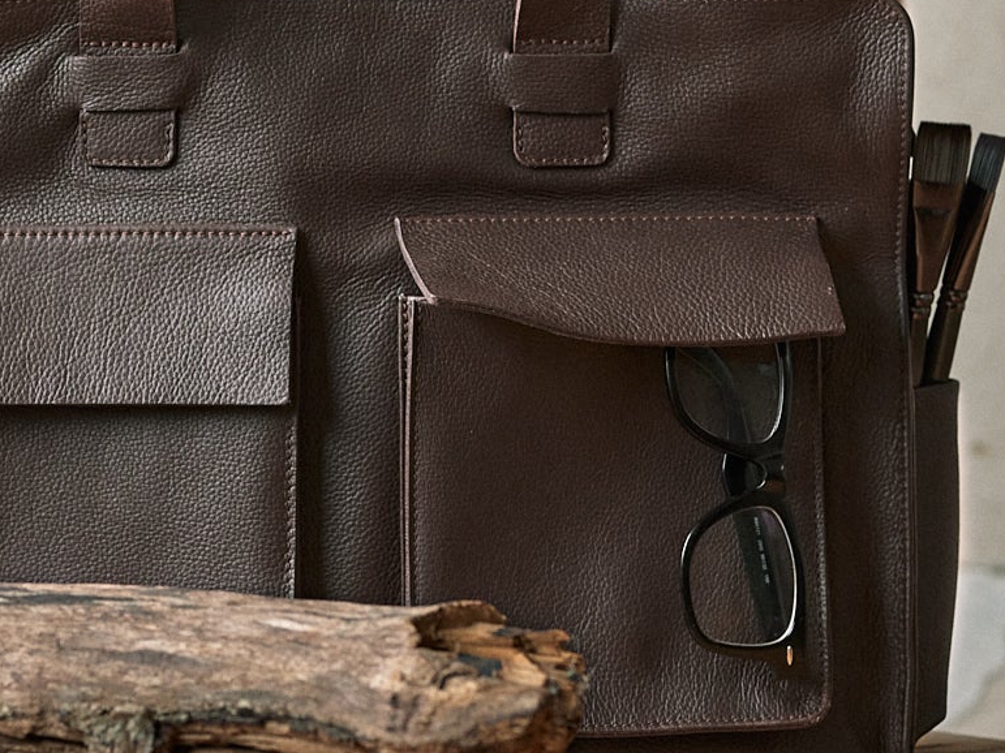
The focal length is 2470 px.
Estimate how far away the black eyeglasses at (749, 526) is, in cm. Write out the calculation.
Edge pixels: (726, 348), (743, 654)
Real size across the line of sight ≈ 10.9 cm
Size in the image = √((743 − 726)² + (654 − 348)²) = 306 px
Depth = focal length × real size ÷ size in the image = 2470 × 10.9 ÷ 306 = 88.0 cm
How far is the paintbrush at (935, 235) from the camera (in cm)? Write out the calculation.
Edge pixels: (957, 121), (914, 379)
Real size across the line of sight ≈ 10.0 cm
Size in the image = √((957 − 914)² + (379 − 121)²) = 262 px
Depth = focal length × real size ÷ size in the image = 2470 × 10.0 ÷ 262 = 94.3 cm
